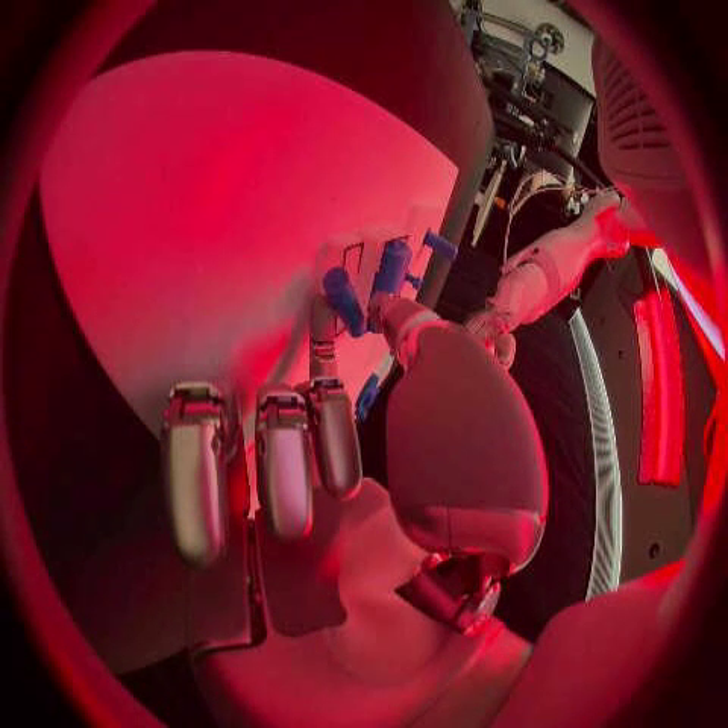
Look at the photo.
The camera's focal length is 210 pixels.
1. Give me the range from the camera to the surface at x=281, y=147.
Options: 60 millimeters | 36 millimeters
60 millimeters
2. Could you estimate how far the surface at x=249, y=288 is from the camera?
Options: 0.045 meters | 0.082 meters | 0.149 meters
0.082 meters
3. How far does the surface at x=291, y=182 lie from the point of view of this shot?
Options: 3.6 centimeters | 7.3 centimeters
7.3 centimeters
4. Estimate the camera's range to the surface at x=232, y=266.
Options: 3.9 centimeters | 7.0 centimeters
7.0 centimeters
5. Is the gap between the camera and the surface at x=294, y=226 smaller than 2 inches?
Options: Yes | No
No
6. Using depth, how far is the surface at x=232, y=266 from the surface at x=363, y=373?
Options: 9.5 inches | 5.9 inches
9.5 inches
